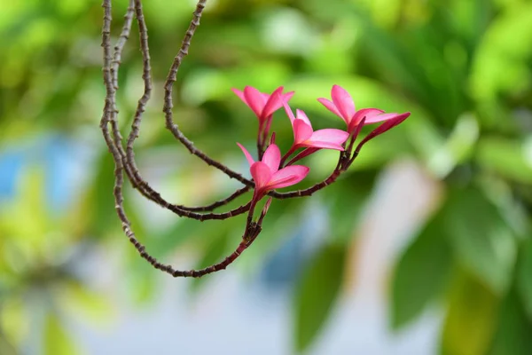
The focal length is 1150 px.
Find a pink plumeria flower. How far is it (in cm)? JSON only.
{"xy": [350, 112], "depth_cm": 91.8}
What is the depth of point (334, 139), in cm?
89.5
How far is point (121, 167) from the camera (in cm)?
93.1
